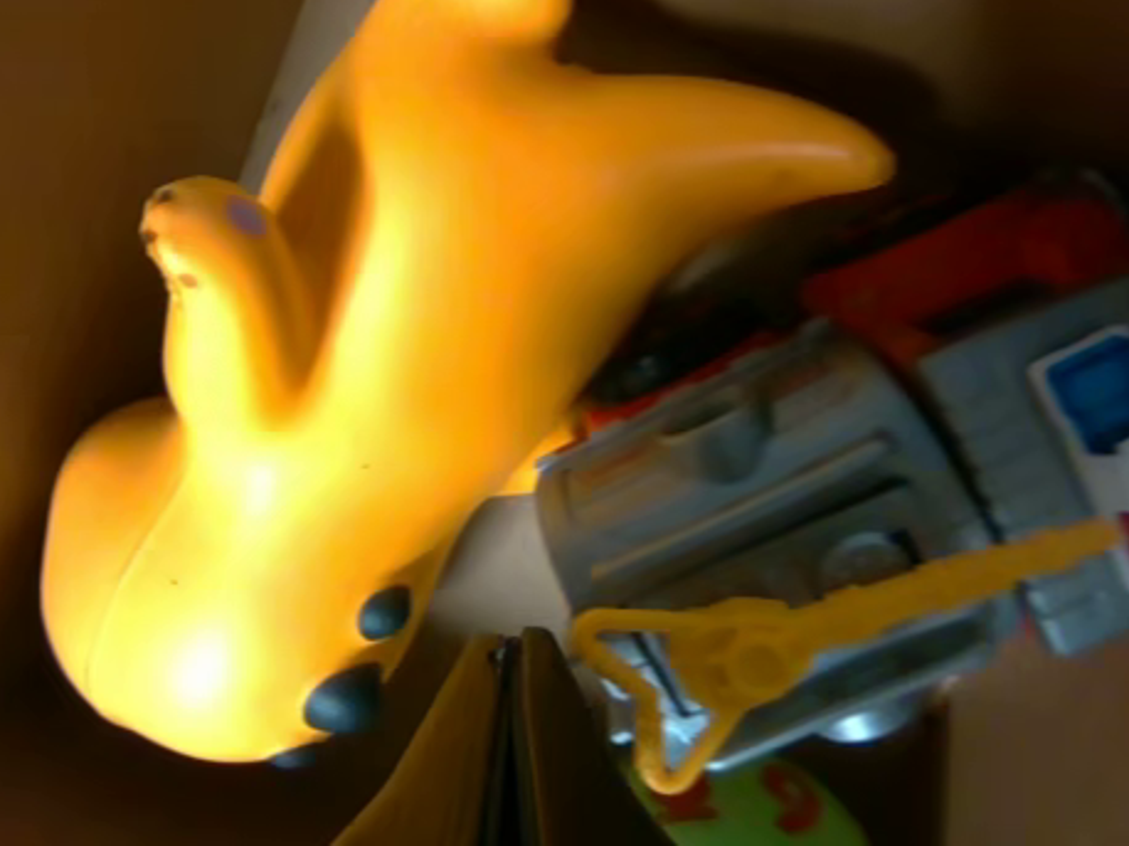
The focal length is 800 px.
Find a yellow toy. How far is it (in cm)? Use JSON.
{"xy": [405, 299], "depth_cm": 10.5}
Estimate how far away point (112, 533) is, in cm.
12.7
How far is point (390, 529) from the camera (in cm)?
11.8
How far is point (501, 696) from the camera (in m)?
0.077
